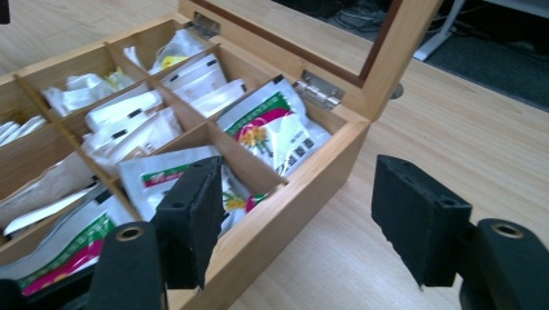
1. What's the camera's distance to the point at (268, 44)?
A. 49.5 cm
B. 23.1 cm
B
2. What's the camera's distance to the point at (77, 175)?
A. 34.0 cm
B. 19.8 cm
B
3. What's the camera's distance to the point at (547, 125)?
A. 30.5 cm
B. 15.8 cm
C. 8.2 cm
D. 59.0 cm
A
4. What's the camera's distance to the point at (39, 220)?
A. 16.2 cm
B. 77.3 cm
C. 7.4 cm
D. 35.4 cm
A
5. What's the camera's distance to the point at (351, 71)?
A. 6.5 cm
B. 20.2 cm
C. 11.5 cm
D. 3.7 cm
B
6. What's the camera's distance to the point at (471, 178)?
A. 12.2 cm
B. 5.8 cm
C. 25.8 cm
C
